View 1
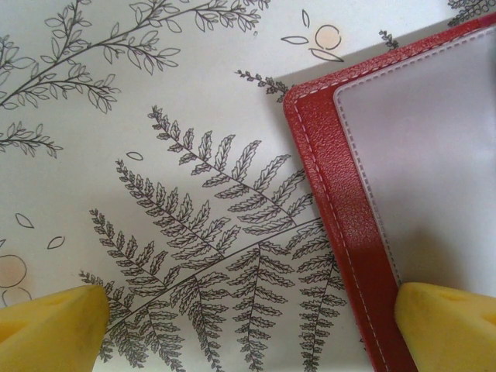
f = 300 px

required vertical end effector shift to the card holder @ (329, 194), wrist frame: 3.1 centimetres up
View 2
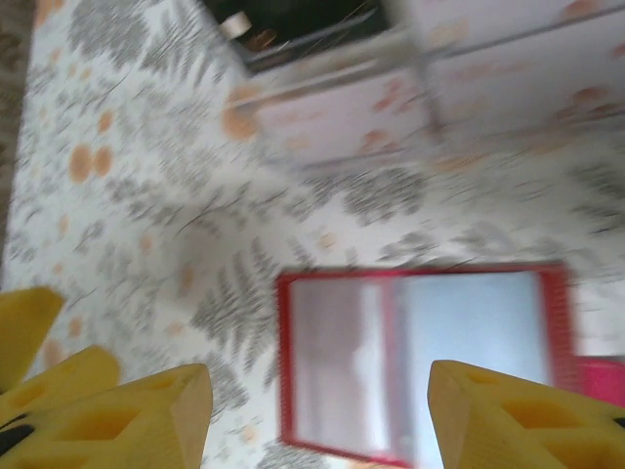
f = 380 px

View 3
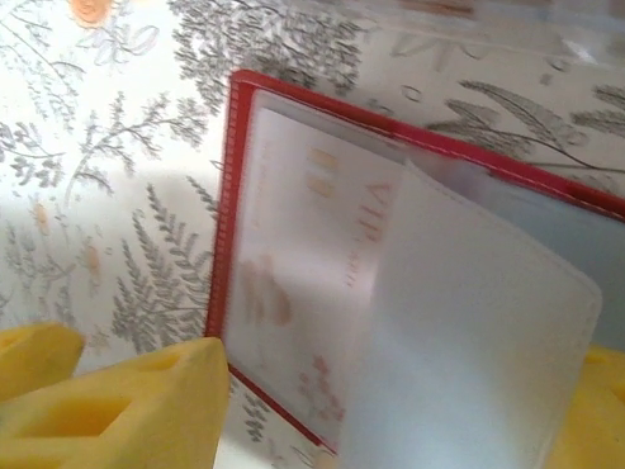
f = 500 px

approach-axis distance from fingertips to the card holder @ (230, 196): 7.7 centimetres
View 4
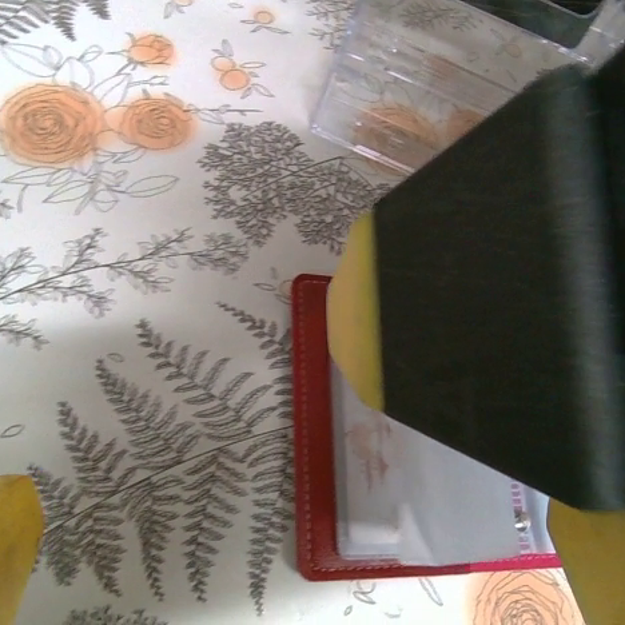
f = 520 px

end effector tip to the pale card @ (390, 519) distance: 8.8 centimetres
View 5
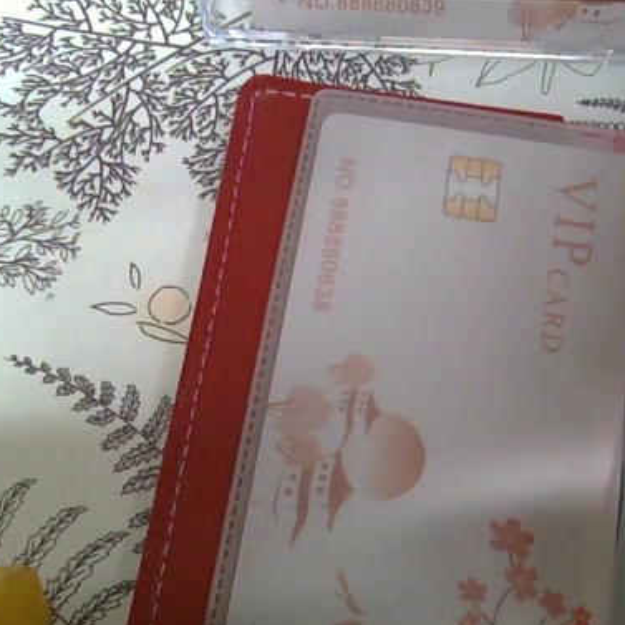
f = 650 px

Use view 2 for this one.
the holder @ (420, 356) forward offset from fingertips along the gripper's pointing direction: 8.5 centimetres
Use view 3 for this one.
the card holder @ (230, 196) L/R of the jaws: Left
